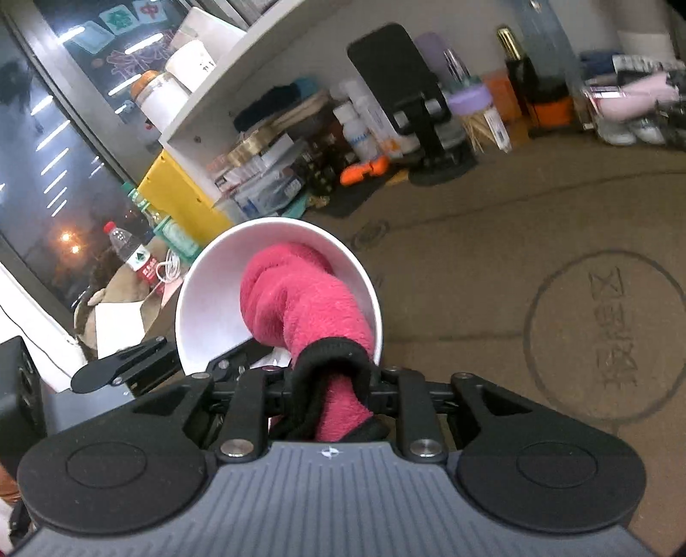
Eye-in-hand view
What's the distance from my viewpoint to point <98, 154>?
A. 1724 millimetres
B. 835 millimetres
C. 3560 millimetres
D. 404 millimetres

B

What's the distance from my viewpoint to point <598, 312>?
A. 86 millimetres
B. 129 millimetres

B

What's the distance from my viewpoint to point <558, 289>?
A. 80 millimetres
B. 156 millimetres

B

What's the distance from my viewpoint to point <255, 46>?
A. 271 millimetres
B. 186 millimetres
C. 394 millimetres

A

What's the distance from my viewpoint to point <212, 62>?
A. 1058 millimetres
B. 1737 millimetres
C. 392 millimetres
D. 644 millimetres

C

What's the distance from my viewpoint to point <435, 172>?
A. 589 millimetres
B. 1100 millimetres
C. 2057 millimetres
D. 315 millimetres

D

